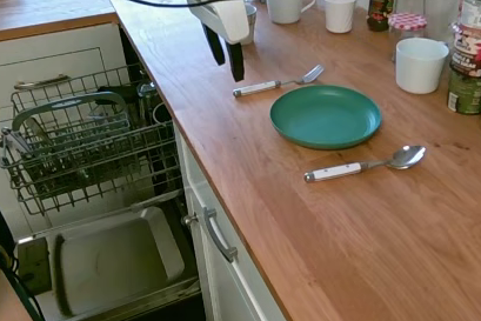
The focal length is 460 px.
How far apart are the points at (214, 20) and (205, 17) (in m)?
0.050
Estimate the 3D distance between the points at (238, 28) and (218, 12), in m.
0.041
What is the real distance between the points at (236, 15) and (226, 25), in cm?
2.2
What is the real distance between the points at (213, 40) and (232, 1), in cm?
17.0
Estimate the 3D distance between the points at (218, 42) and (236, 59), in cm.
9.5
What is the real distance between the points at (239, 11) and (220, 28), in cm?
5.1
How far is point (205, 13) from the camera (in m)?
0.789
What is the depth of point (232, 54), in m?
0.788
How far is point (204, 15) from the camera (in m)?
0.801
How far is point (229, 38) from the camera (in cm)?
72.6
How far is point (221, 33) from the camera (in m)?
0.751
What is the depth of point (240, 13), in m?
0.718
